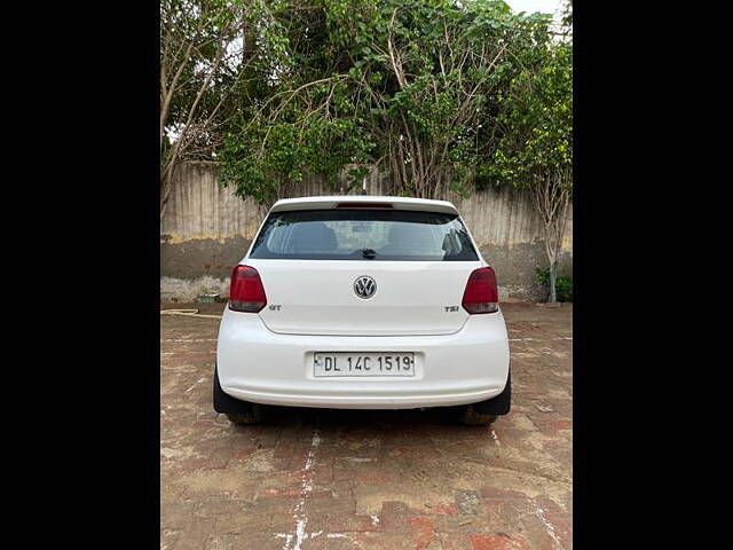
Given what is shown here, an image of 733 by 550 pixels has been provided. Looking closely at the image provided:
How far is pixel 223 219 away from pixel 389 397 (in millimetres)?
6080

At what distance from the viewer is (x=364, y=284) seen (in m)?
2.28

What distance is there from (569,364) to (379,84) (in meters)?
4.99

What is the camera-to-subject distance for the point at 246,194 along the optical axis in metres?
6.63

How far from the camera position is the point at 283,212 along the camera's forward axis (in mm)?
2668

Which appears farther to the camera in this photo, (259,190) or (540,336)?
(259,190)

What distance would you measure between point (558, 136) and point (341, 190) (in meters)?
3.51

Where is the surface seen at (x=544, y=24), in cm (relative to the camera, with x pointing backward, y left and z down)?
(-667, -274, -384)

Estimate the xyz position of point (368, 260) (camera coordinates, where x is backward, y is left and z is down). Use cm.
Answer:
(-233, -1, -8)

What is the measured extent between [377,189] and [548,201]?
2909 millimetres

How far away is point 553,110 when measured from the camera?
646 cm

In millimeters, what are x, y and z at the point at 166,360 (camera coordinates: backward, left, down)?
(-4512, 2077, 887)

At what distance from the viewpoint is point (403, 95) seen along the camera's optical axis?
6.46m

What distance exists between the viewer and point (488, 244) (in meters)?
7.90

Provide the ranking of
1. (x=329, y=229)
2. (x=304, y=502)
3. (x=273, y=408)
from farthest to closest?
(x=273, y=408), (x=329, y=229), (x=304, y=502)

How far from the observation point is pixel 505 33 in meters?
6.70

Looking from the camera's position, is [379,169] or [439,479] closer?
[439,479]

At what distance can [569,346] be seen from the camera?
5160 millimetres

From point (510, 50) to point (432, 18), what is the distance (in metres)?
1.32

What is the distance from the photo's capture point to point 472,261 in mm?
2443

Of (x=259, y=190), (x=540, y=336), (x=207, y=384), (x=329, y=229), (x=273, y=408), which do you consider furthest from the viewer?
(x=259, y=190)

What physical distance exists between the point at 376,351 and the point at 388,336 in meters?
0.11

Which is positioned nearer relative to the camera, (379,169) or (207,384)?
(207,384)
